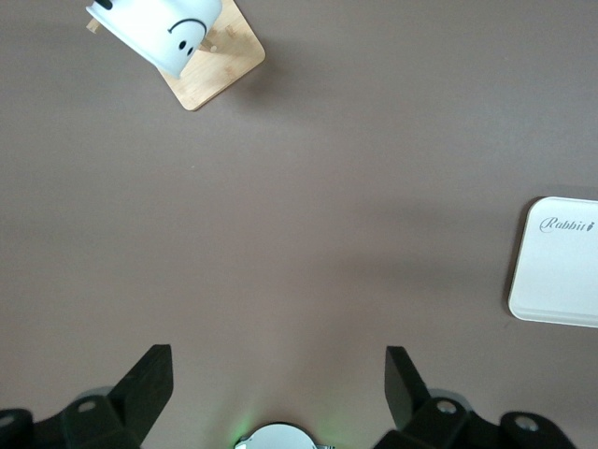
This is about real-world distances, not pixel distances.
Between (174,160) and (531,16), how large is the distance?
61.2 centimetres

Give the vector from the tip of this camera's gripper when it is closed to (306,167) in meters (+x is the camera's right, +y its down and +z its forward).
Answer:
(0.019, -0.165, 0.451)

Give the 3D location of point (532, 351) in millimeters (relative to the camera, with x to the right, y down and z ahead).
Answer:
(424, 226, 661)

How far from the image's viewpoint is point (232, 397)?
713 mm

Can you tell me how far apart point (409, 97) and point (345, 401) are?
56.8 centimetres

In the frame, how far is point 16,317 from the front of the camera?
2.301 ft

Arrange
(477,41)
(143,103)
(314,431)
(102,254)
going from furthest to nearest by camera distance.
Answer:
(314,431) → (102,254) → (143,103) → (477,41)

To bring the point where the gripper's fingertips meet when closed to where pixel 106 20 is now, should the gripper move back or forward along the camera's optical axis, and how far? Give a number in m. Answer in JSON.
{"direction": "forward", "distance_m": 0.139}

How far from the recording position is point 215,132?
611 mm

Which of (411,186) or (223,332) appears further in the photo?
(223,332)

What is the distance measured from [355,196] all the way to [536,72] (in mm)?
343

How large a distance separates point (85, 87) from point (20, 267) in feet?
1.19

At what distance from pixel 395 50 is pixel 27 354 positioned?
0.89 metres

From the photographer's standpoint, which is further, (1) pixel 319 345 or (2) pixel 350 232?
(1) pixel 319 345

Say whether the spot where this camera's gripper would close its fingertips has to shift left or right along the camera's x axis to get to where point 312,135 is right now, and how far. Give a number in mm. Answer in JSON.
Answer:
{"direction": "right", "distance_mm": 28}

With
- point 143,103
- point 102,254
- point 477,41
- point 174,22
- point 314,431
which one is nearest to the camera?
point 174,22

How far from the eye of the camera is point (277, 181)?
0.62 m

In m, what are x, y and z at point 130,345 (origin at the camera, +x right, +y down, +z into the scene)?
(-0.335, 0.228, 0.701)

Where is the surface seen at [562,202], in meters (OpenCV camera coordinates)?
(0.436, -0.043, 0.602)

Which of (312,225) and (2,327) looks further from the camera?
(2,327)

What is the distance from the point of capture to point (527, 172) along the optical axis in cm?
59.8

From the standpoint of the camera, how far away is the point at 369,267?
64.4cm

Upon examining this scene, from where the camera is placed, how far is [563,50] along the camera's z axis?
558mm

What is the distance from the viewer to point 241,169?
2.040 feet

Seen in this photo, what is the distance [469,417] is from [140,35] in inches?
13.94

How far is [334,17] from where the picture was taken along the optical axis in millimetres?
565

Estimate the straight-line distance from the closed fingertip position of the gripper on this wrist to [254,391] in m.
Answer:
0.61
